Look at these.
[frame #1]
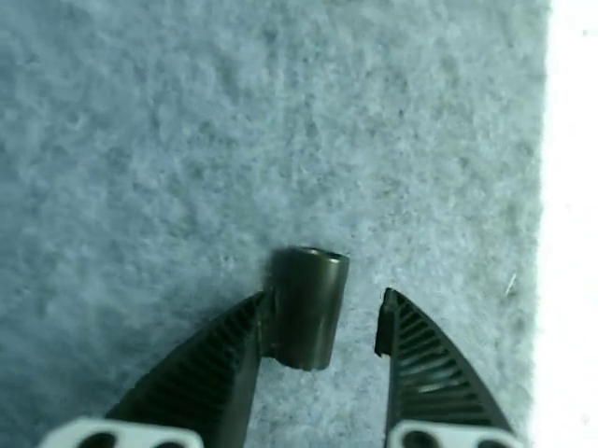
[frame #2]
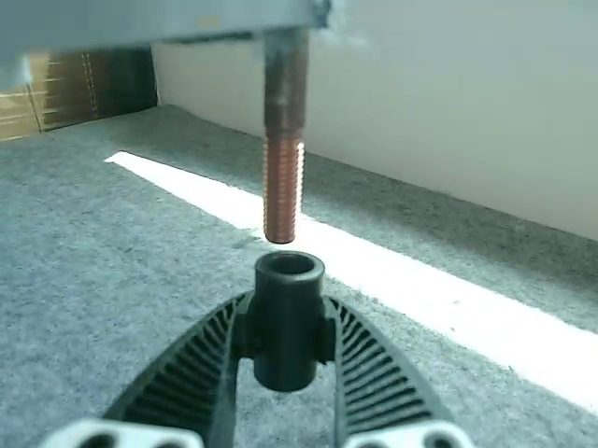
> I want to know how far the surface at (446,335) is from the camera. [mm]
293
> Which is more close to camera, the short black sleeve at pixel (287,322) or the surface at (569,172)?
short black sleeve at pixel (287,322)
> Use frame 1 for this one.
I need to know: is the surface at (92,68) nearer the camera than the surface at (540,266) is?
Yes
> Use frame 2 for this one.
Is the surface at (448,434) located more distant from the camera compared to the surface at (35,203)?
No
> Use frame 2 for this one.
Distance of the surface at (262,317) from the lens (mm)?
116
